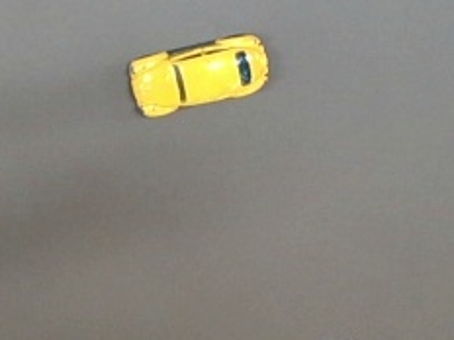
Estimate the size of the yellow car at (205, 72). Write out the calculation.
Real size ≈ 10.5 cm
Edge pixels: (134, 90), (267, 58)
Size in the image = √((267 − 134)² + (90 − 58)²) = 137 px
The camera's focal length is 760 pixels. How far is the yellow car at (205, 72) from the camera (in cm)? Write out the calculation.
Distance = focal length × real size ÷ size in the image = 760 × 10.5 ÷ 137 = 58.2 cm
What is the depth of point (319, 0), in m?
0.592
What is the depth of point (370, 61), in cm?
59.8
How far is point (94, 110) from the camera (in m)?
0.611
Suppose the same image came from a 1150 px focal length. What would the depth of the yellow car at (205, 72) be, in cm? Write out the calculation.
Distance = focal length × real size ÷ size in the image = 1150 × 10.5 ÷ 137 = 88.1 cm
